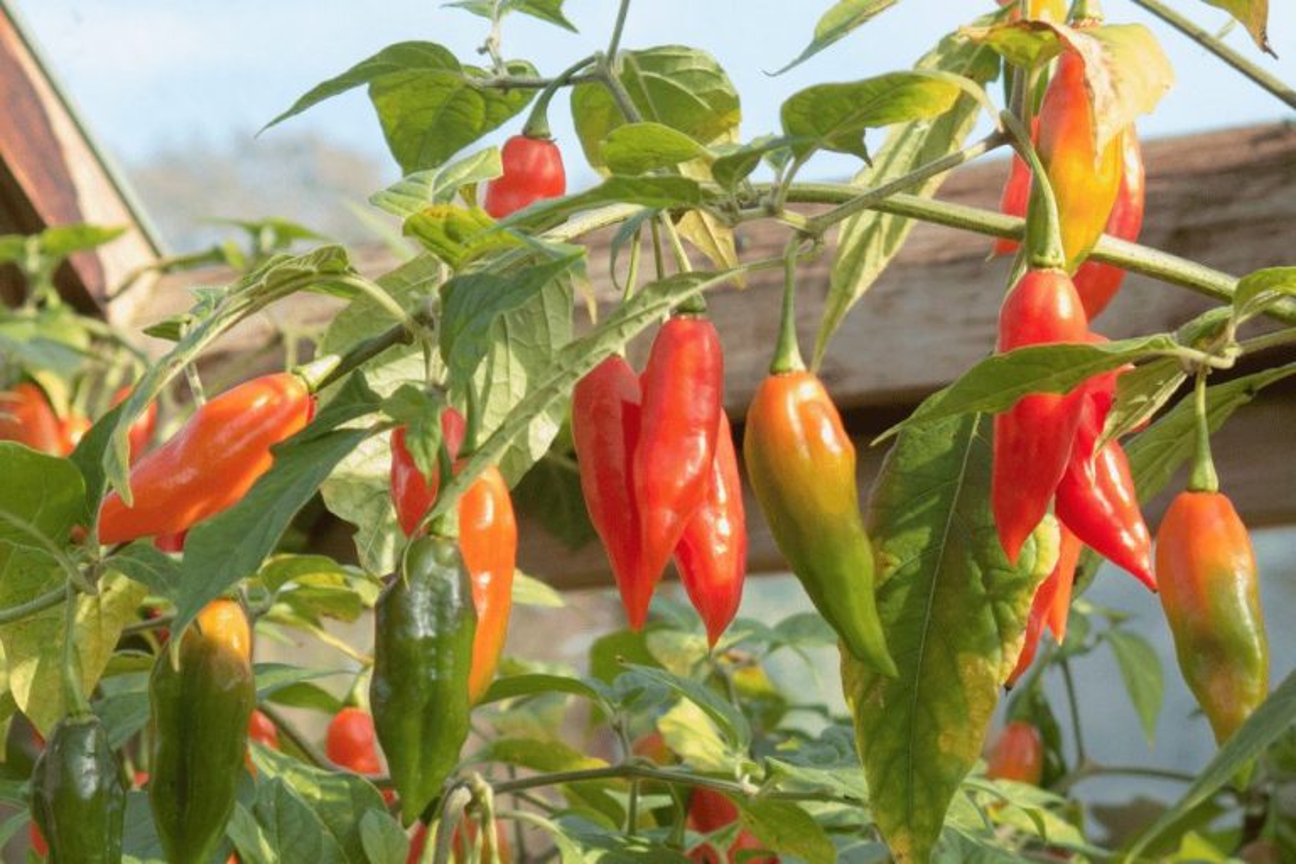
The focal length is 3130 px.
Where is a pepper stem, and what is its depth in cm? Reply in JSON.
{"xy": [1040, 205], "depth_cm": 70.3}
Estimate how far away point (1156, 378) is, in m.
0.748
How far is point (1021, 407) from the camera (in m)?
0.686
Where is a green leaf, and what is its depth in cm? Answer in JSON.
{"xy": [891, 164], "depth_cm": 84.3}
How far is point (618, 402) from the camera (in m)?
0.739
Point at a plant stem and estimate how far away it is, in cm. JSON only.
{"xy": [901, 183], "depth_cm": 69.4}
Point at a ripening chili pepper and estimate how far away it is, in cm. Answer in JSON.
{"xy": [674, 442], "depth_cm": 71.2}
